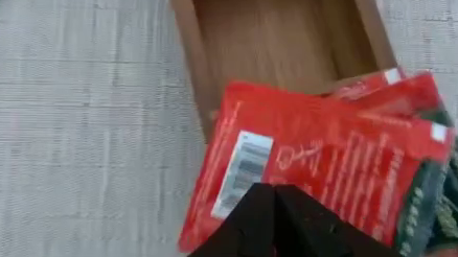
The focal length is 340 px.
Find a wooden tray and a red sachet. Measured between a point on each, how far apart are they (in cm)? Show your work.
Wooden tray: at (280, 23), depth ≈ 18.0 cm
Red sachet: at (366, 161), depth ≈ 9.6 cm
Difference across the image ≈ 6.8 cm
Depth difference = 18.0 - 9.6 = 8.4 cm
Distance = sqrt(difference across the image^2 + depth difference^2) = sqrt(6.8^2 + 8.4^2) = 10.8 cm
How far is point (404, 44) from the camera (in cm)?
18.2
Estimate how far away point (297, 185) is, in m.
0.10
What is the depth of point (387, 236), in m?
0.09
